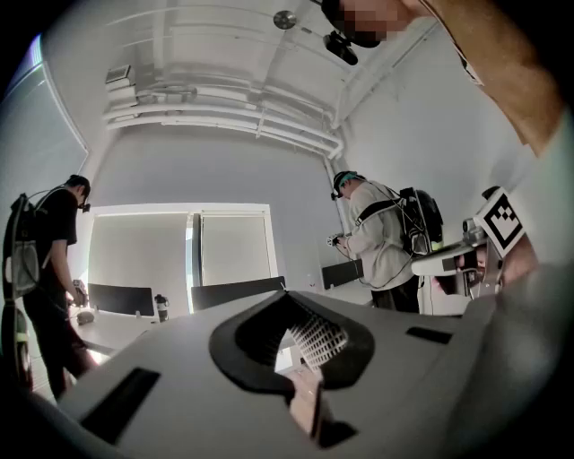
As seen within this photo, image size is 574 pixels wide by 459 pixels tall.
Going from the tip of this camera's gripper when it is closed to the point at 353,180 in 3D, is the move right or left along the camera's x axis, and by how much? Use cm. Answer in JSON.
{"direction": "right", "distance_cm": 52.5}

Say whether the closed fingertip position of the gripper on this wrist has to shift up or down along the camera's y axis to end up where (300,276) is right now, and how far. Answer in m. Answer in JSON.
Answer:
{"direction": "down", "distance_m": 0.461}

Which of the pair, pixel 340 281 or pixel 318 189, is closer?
pixel 340 281

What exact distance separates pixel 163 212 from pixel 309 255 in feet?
5.45

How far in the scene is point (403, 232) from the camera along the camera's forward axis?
71.4cm

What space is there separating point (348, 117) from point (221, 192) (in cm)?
295.7

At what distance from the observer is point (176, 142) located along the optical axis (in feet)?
4.10

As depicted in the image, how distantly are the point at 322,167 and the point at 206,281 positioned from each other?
2.37m

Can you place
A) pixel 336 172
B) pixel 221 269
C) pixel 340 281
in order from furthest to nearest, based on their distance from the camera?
pixel 336 172 > pixel 340 281 > pixel 221 269

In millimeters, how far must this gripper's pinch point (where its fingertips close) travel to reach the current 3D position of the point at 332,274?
1476

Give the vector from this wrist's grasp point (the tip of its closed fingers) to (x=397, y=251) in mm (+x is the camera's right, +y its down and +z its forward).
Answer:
(692, 91, 592)

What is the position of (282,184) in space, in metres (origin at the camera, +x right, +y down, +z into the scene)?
(-0.039, -0.574, 1.698)

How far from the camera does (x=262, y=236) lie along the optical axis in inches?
61.27

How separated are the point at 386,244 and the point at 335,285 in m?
0.86

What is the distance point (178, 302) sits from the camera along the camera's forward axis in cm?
95.5

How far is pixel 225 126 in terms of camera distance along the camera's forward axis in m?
1.39

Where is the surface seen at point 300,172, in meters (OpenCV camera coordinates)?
(0.207, -0.832, 1.915)

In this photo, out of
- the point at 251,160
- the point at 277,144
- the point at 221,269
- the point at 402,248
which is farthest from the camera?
the point at 277,144

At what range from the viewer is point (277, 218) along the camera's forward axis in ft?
4.85

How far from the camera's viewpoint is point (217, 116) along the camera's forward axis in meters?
1.26

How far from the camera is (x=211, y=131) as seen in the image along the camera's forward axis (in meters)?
1.51

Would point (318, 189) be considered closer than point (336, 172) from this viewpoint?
Yes

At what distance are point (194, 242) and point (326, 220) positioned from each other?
1633 mm

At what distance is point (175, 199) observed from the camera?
1.09 metres

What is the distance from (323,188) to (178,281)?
7.110ft

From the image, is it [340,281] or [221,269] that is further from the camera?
[340,281]

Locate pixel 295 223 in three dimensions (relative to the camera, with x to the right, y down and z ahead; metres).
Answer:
(0.111, -0.057, 1.578)
